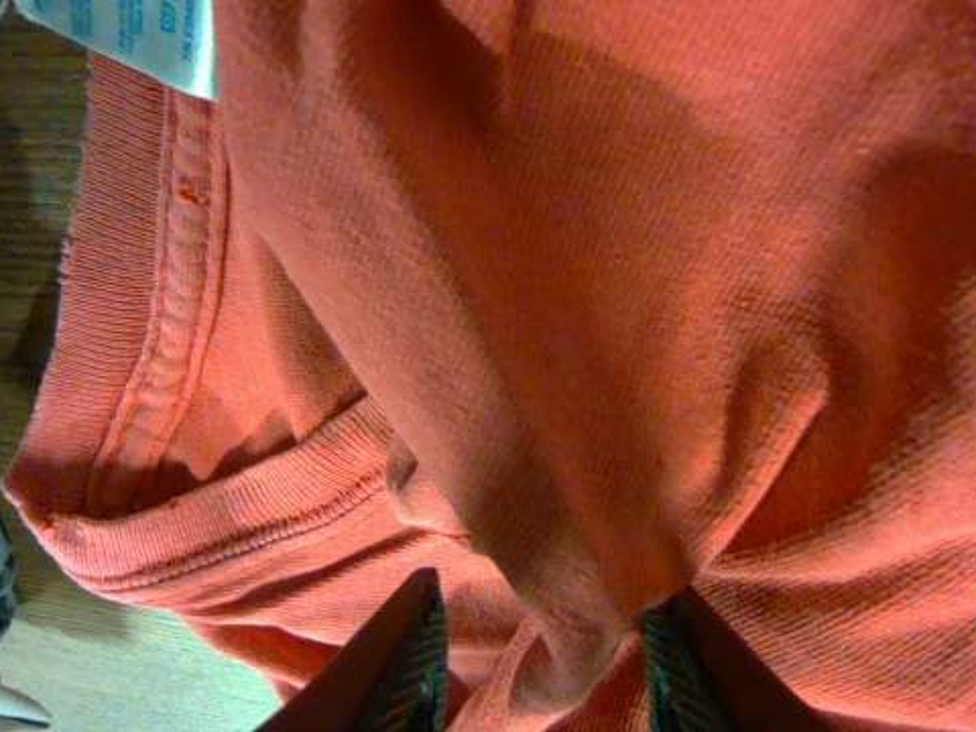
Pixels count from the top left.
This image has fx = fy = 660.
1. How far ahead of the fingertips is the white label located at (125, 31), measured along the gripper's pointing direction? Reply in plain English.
1.1 in.
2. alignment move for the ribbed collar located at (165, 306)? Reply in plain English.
Translate 2.5 in left and 1.3 in up.
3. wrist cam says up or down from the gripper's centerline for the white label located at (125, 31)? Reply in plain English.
Up in the wrist-cam view.
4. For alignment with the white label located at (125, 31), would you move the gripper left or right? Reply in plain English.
My answer: left.
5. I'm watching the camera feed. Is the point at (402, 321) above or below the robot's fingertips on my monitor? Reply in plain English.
The point at (402, 321) appears above the robot's fingertips in the picture.
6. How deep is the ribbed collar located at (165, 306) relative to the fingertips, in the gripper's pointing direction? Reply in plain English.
The ribbed collar located at (165, 306): 1.2 in.
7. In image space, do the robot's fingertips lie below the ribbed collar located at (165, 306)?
Yes.
